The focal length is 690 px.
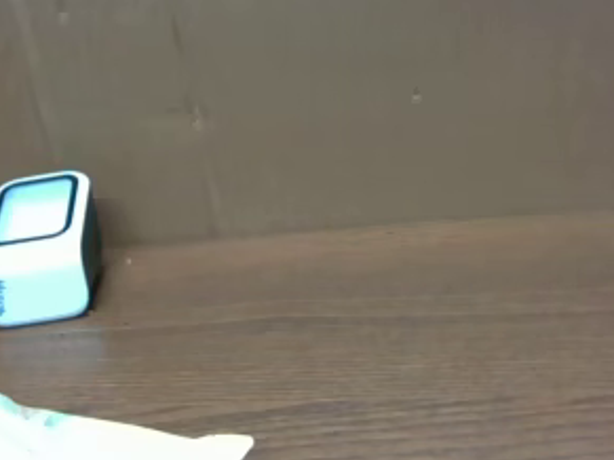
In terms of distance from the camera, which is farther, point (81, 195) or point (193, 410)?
point (81, 195)

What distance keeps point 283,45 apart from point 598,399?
363mm

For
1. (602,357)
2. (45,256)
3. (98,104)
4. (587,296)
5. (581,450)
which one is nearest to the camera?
(581,450)

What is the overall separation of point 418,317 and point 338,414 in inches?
4.48

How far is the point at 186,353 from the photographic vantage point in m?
0.471

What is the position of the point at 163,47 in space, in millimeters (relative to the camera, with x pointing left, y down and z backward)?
(125, -157, -589)

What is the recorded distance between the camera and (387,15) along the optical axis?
1.836 feet

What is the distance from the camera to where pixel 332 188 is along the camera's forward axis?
2.044 ft

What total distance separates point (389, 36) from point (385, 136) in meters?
0.082

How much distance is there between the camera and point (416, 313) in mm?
481

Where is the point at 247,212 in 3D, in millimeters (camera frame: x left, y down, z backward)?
(57, -16, -641)

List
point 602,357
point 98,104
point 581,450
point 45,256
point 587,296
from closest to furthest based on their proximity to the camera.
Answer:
point 581,450
point 602,357
point 587,296
point 45,256
point 98,104

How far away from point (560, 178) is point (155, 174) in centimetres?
35.8

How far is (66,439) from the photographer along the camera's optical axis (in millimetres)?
360

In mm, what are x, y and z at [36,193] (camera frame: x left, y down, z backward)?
(234, -32, -577)

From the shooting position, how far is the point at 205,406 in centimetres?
41.5

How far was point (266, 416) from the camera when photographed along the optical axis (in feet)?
1.304

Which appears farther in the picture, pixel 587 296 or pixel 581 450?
pixel 587 296

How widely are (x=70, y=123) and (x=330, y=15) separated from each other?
257 millimetres

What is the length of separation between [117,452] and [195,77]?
35.3cm

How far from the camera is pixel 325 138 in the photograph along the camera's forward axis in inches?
23.82

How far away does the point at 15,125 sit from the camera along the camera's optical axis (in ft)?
2.080

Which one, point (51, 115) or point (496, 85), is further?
point (51, 115)
